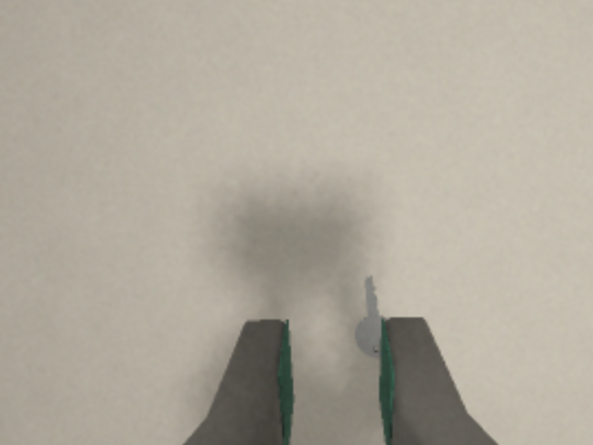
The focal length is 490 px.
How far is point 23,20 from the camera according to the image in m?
0.38

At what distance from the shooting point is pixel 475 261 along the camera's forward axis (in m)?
0.26

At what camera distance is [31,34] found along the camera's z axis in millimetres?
380

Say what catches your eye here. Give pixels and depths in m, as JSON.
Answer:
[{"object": "key", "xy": [371, 324], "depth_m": 0.278}]

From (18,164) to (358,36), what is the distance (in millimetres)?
278

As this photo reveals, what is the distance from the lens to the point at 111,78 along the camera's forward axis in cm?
35.2

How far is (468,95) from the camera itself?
0.829 ft

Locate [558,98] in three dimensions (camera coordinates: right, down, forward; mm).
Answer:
(128, -59, 235)

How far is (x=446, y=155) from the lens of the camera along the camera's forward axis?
0.849ft

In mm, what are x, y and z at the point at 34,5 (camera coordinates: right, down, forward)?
(-181, -149, 377)

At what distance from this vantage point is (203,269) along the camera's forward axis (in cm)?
33.0

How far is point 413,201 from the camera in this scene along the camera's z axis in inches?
10.53
